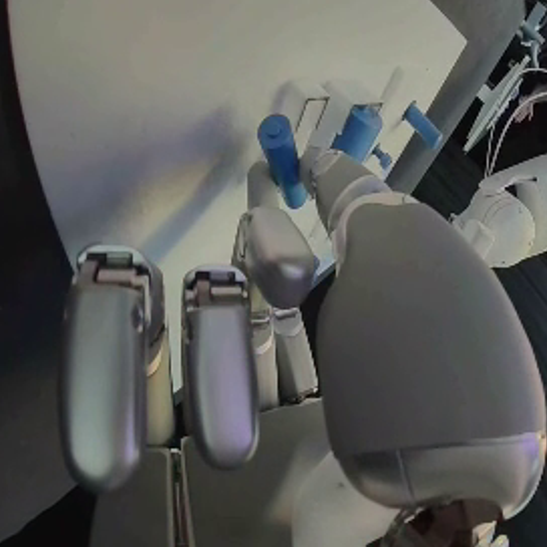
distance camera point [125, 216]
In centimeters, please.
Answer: 11.2 cm.
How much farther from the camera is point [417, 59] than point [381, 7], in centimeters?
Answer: My estimate is 6.4 cm.
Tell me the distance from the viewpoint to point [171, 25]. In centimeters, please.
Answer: Looks like 7.0 cm.
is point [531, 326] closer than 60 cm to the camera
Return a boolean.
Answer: False
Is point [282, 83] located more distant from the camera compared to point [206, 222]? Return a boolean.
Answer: False
